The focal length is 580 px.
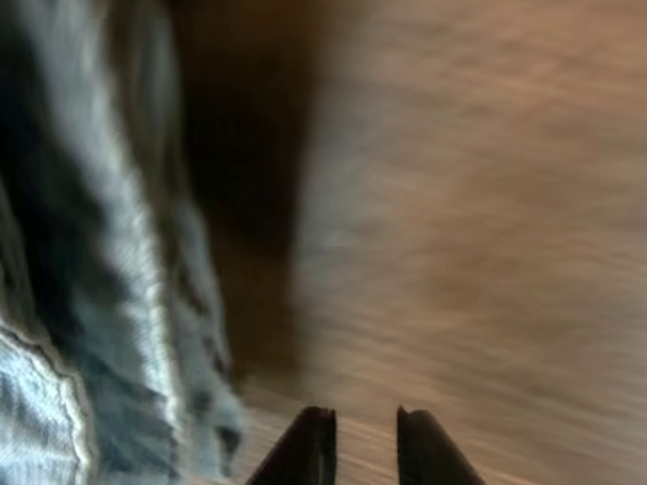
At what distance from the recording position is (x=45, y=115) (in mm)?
76

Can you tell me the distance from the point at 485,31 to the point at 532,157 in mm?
20

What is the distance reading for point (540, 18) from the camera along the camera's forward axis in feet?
0.246

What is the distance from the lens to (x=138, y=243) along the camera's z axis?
0.287ft

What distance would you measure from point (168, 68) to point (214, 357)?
62mm

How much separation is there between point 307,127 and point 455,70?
2.6 cm

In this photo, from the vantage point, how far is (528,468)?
0.391 feet

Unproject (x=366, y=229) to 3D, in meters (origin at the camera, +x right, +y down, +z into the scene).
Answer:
(0.008, -0.002, 0.102)

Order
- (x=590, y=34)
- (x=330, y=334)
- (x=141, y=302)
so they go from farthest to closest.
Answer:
(x=330, y=334) → (x=141, y=302) → (x=590, y=34)

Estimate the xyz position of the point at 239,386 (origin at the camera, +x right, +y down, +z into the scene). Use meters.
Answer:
(-0.019, 0.033, 0.137)

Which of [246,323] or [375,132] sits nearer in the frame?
[375,132]

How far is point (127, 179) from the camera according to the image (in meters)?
0.081

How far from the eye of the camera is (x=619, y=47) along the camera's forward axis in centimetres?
7.3

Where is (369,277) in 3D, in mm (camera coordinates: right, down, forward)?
(9, 6, 108)

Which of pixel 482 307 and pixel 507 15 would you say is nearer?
pixel 507 15

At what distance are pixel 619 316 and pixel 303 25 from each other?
70 mm

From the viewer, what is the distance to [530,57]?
7.8 cm

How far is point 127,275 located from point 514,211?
2.41 inches

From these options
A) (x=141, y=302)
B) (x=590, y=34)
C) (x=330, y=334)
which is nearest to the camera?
(x=590, y=34)

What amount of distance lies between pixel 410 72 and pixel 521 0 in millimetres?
18

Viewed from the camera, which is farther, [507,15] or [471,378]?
[471,378]

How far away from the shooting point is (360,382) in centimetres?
12.3

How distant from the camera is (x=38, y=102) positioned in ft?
0.247
